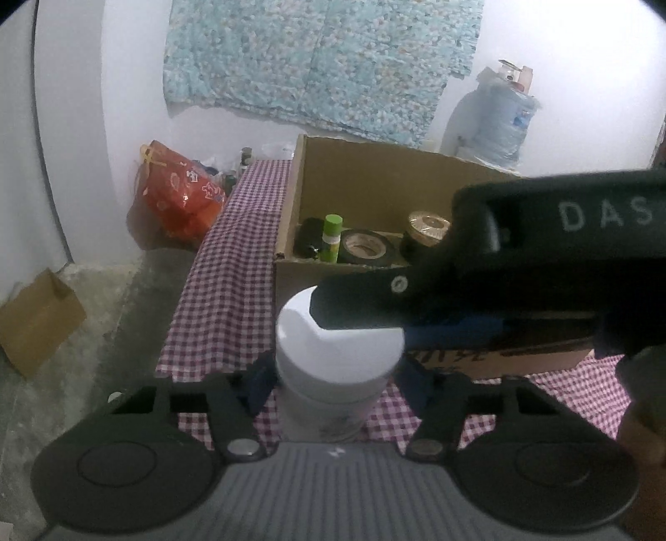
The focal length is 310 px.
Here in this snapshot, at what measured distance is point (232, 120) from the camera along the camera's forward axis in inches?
48.73

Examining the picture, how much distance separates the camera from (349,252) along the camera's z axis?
0.331 m

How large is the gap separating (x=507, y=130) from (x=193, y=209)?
1.429 m

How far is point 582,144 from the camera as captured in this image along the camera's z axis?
1.433 meters

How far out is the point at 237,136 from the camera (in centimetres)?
129.5

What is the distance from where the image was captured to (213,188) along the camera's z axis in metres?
1.024

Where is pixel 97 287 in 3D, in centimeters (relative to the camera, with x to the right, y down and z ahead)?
(-80.9, 1.0, 82.6)

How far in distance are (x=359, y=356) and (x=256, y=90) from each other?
1.423m

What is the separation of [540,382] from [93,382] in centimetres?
99.2

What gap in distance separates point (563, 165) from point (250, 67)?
1961 mm

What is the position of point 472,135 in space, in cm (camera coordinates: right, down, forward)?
(73.5, -80.0, 141.7)

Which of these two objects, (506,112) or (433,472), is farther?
(506,112)

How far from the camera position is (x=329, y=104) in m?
1.266

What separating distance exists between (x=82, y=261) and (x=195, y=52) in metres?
0.990

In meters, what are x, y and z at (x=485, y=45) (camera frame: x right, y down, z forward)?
(0.757, -1.202, 1.080)

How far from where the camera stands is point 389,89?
1.248 m

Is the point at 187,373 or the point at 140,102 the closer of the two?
the point at 187,373

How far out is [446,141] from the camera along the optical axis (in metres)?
1.470

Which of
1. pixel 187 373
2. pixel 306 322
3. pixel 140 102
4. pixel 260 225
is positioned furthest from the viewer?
pixel 140 102

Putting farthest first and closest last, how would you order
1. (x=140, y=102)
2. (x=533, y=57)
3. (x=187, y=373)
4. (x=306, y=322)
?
1. (x=533, y=57)
2. (x=140, y=102)
3. (x=187, y=373)
4. (x=306, y=322)

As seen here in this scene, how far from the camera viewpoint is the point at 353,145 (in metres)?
0.322

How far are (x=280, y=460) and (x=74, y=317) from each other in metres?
0.982

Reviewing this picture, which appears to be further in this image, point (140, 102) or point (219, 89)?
point (219, 89)
